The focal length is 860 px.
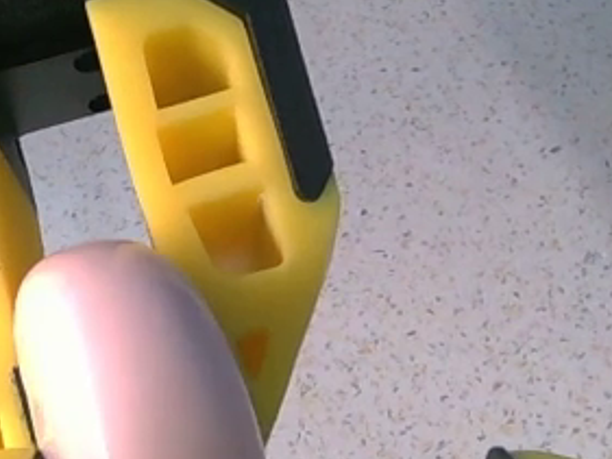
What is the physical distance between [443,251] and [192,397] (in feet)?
1.20

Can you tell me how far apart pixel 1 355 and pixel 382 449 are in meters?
0.32

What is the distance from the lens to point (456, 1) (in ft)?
1.69

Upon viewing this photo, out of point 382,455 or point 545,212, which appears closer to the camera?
point 382,455

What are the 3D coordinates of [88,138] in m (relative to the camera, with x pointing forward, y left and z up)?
(0.531, 0.138, 0.058)

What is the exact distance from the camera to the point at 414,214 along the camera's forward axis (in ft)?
1.49

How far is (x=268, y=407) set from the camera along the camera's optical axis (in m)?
0.11

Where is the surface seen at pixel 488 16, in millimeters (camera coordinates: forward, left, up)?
(504, -108, 127)

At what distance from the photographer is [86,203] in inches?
19.97

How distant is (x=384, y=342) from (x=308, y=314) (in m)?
0.32

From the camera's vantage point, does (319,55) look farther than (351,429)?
Yes

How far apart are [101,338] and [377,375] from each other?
0.34 metres

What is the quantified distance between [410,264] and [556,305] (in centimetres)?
7.3

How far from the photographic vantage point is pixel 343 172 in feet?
1.56

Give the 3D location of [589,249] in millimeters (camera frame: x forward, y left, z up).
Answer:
(424, -137, -9)

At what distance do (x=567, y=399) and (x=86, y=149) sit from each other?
0.31m

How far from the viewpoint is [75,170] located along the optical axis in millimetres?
521

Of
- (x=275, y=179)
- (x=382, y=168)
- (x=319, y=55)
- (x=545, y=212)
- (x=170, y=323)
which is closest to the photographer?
(x=170, y=323)

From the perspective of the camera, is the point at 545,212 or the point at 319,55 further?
the point at 319,55

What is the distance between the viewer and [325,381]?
42.3 cm

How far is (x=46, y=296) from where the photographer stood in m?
0.09

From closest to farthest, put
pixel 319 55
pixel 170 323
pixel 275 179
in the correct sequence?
pixel 170 323, pixel 275 179, pixel 319 55

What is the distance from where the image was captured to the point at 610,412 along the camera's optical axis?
0.39 meters
